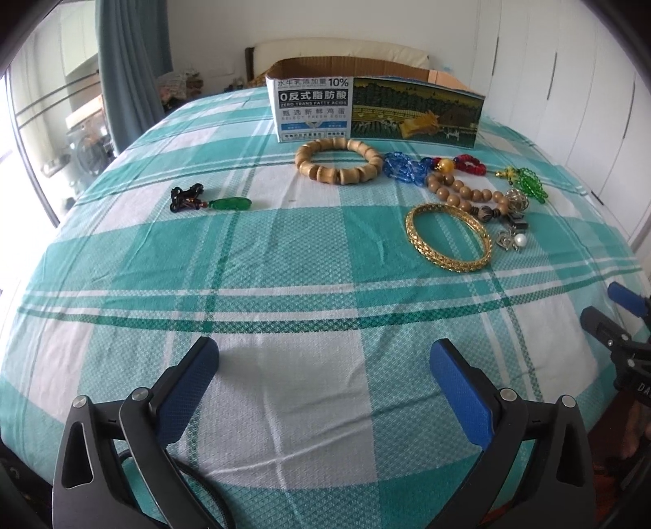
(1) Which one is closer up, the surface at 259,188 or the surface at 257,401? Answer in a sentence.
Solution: I'd say the surface at 257,401.
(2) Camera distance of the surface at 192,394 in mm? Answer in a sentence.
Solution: It's 79 millimetres away.
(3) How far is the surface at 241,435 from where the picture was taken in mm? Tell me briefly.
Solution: 85 millimetres from the camera.
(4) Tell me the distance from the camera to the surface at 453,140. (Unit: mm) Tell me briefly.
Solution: Roughly 275 millimetres.
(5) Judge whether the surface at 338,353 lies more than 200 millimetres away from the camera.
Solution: No
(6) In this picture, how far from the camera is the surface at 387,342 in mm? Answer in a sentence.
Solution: The depth is 115 millimetres.
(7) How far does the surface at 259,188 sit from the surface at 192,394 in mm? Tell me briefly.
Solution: Just about 169 millimetres.
